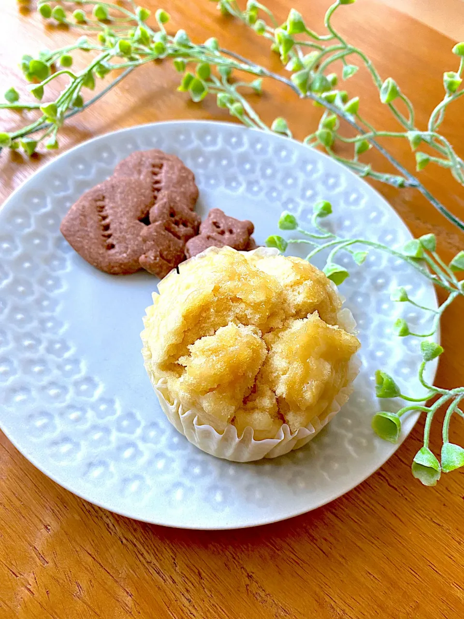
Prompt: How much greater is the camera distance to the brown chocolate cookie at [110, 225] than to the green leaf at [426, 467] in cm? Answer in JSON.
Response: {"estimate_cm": 6.0}

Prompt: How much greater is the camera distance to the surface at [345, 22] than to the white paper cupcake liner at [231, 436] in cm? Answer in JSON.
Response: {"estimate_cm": 14.1}

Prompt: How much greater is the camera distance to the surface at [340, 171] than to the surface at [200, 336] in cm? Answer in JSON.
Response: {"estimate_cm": 7.5}

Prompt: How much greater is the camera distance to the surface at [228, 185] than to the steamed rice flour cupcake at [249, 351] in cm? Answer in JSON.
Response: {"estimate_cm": 8.9}

